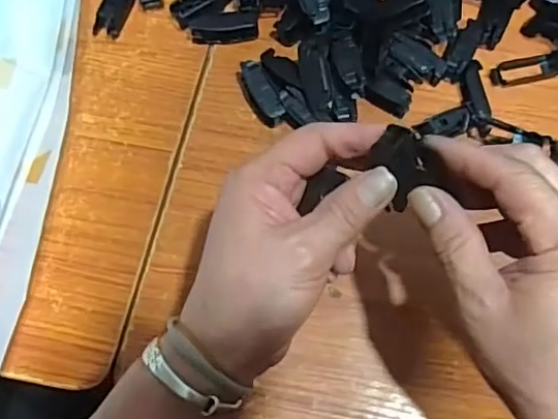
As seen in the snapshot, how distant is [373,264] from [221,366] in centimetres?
14.8

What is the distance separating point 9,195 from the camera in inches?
15.64

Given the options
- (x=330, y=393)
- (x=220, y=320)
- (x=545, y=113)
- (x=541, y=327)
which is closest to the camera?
(x=541, y=327)

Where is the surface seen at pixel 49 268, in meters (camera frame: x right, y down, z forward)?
(-0.144, 0.037, 0.387)

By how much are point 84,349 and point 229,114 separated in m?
0.18

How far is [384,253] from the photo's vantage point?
380mm

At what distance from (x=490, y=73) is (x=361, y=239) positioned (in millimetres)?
159

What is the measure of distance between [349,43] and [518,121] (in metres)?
0.13

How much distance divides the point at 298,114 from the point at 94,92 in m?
0.15

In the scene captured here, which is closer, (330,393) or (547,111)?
(330,393)

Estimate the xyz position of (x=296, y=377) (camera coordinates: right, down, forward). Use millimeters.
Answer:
(12, 100, 359)

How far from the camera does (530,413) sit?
0.24 meters

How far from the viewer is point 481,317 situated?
0.24 meters

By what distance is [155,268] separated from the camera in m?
0.38

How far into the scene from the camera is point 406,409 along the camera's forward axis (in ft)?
1.14

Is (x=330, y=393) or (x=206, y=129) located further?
(x=206, y=129)

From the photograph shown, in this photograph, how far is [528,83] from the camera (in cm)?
41.7

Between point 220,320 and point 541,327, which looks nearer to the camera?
point 541,327

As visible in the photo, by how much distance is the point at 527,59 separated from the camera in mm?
416

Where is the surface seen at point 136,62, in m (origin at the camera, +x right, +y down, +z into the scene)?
(-0.102, -0.108, 0.433)

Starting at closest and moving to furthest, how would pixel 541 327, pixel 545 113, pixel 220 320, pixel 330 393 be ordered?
pixel 541 327
pixel 220 320
pixel 330 393
pixel 545 113

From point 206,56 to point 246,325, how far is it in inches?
9.41

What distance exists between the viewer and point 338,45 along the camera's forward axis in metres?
0.40
